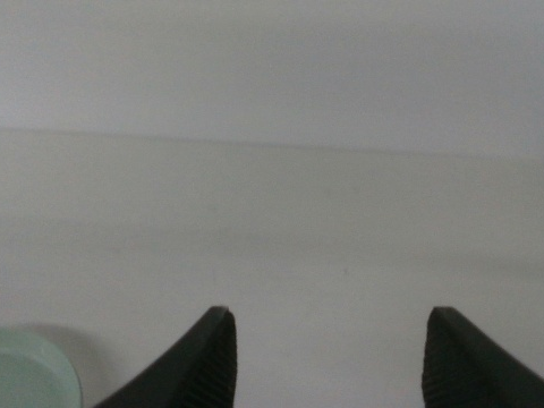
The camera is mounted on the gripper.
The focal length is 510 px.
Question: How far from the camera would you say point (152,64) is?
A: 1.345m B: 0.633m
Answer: B

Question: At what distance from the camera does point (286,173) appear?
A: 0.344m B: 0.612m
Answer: B

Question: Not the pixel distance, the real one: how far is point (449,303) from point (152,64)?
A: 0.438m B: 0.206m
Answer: A

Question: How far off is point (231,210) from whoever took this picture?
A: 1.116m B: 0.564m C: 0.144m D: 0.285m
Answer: B

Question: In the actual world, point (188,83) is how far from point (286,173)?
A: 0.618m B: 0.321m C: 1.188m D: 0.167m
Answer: D

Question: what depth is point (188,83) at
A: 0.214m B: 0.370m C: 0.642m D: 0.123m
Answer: C

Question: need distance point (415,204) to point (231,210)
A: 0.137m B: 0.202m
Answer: B

